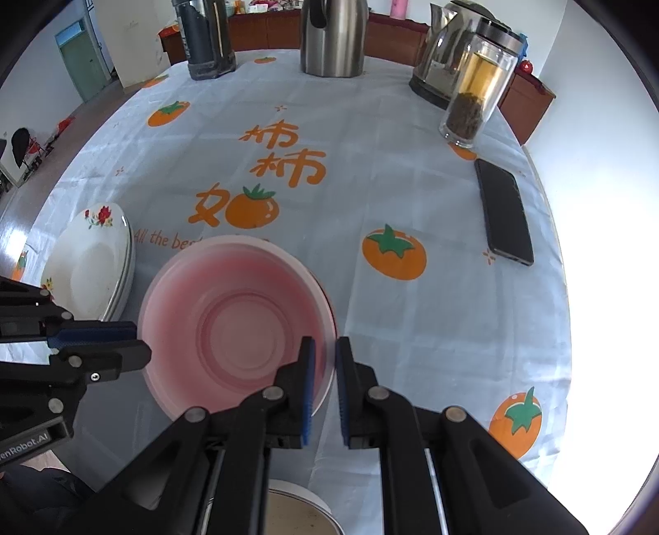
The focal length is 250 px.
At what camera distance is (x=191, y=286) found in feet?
0.484

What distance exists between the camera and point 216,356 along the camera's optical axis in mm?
164

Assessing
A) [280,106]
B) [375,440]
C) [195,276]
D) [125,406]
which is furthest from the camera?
[280,106]

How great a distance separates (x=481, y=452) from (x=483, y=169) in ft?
1.183

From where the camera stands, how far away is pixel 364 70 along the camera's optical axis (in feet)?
1.312

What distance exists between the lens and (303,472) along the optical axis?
6.25 inches

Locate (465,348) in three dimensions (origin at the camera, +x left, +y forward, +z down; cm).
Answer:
(-13.1, 19.9, 6.1)

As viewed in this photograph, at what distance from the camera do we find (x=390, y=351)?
0.198 m

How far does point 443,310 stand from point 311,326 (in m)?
0.137

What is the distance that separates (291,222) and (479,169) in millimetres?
274

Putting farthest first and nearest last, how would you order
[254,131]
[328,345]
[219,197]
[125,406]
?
1. [254,131]
2. [219,197]
3. [125,406]
4. [328,345]

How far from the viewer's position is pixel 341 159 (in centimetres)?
27.5

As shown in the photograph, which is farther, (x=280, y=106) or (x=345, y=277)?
(x=280, y=106)

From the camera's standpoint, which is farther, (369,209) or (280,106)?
(280,106)

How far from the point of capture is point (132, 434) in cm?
15.6

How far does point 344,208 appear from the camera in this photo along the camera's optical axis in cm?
24.8

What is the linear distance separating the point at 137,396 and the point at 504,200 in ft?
1.574

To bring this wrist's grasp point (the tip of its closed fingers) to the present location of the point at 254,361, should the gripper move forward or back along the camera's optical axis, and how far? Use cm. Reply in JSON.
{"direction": "forward", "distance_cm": 3.6}

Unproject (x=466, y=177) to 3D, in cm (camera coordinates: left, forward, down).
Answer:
(-19.5, 27.9, -14.1)

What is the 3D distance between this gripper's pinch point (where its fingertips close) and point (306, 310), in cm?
2.6

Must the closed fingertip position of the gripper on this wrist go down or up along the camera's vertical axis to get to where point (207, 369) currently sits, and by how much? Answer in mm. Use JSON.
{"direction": "down", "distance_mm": 25}

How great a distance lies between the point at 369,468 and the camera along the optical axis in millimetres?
161

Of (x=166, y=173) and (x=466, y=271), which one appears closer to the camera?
(x=466, y=271)

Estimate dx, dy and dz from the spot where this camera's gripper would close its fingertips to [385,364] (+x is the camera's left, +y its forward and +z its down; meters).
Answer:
(-0.050, 0.064, 0.031)

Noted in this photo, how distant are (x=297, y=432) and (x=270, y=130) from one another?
34.8 cm

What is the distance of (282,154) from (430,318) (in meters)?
0.246

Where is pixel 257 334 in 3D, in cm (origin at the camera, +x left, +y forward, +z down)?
(4.5, 16.9, 3.7)
